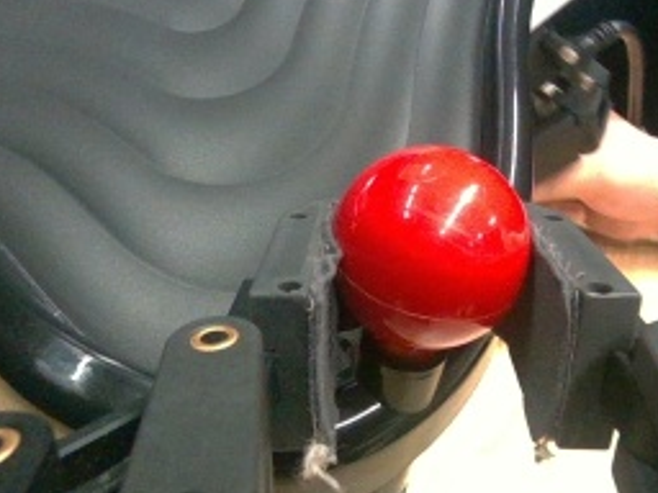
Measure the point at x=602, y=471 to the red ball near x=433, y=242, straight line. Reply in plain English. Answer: 0.187 m or so.
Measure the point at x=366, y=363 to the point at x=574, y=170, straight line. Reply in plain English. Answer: 0.221 m or so.
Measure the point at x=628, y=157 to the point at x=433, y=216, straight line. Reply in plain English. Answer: 0.252 m or so.
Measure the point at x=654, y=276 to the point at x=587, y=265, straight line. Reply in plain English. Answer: 0.294 m or so.
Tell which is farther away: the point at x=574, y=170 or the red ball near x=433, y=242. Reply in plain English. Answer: The point at x=574, y=170 is farther.
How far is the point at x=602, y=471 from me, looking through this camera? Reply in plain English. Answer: Approximately 0.216 m.
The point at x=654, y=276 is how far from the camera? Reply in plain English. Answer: Its depth is about 0.328 m.
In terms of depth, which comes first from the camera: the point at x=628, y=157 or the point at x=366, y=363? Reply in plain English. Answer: The point at x=366, y=363 sits closer.
